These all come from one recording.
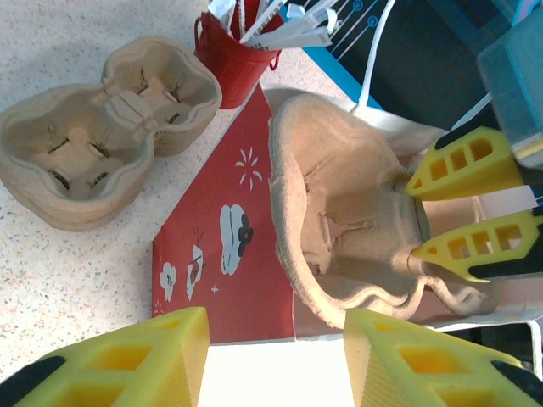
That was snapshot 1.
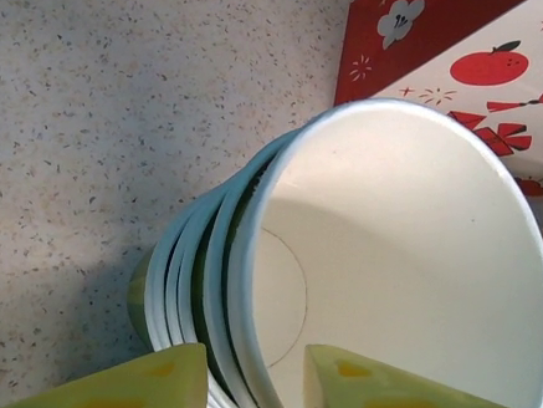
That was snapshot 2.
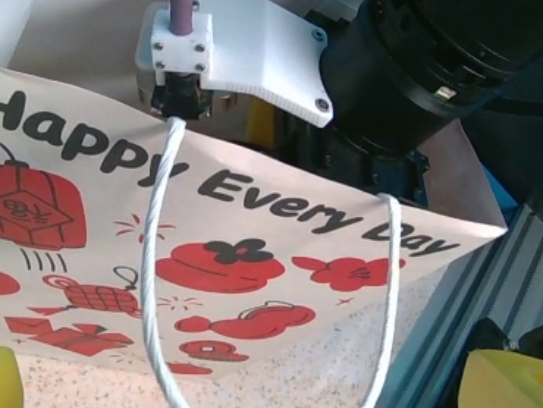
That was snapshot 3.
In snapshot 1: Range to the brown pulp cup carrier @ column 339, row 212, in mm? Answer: around 193 millimeters
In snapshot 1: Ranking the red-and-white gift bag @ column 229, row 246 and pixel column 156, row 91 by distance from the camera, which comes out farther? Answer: pixel column 156, row 91
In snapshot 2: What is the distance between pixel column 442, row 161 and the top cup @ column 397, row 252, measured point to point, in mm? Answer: around 39 millimeters
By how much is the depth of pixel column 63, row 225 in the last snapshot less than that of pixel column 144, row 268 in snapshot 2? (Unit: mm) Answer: 51 millimeters
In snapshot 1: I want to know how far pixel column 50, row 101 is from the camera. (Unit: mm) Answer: around 264 millimeters
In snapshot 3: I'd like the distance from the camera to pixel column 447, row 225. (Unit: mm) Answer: around 220 millimeters
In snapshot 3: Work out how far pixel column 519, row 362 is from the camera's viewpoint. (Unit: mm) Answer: around 86 millimeters
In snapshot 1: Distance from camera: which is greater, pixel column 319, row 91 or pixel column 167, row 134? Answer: pixel column 319, row 91
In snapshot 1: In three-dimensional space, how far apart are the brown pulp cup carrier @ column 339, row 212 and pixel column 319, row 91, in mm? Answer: around 430 millimeters
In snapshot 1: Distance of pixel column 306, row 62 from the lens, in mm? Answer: around 583 millimeters
